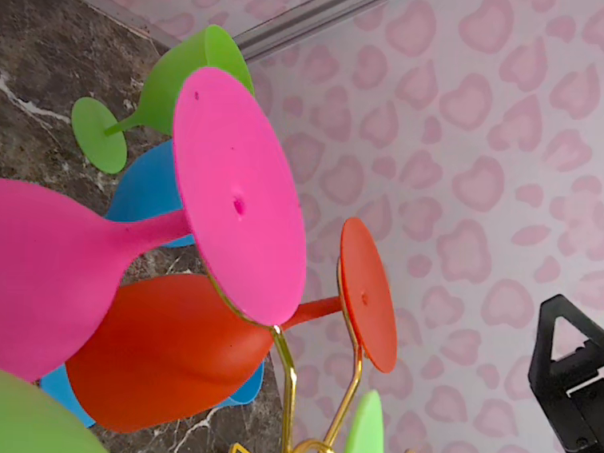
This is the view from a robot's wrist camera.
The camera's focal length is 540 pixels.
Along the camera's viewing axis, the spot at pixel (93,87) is 60.9 centimetres out.
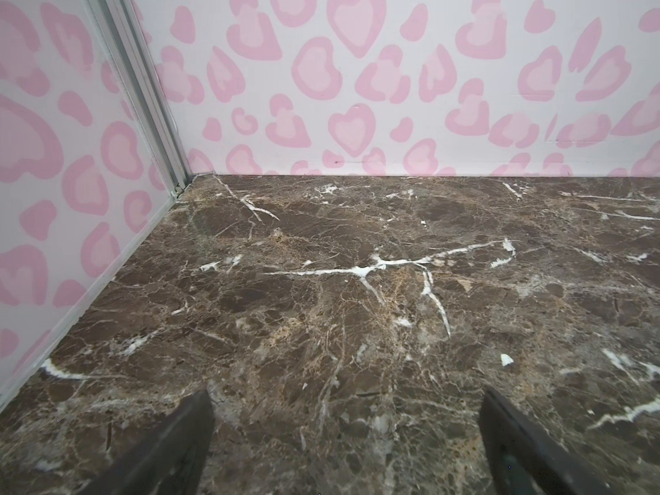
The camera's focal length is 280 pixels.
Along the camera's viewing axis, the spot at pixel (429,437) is 17.8 centimetres out.
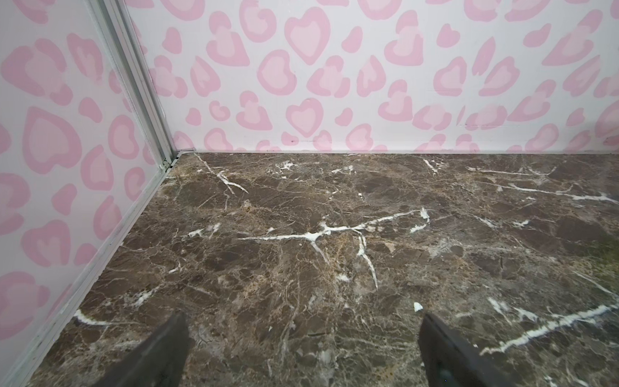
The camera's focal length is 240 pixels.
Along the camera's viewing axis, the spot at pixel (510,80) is 44.3 centimetres out.
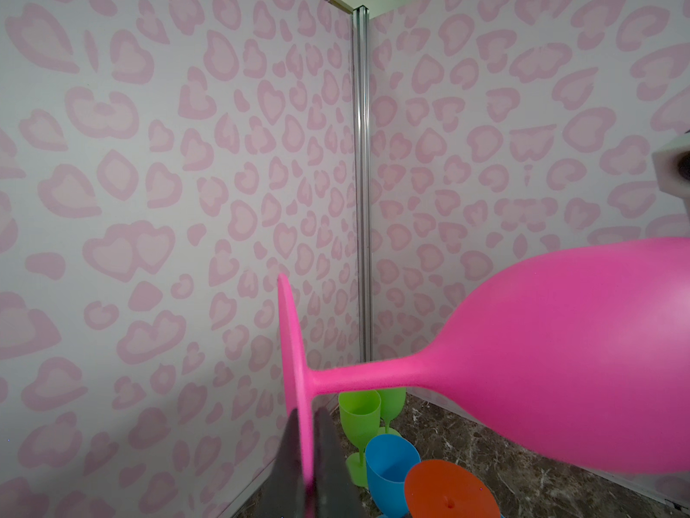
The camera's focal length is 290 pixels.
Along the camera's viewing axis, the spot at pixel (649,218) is 59.5 centimetres out.
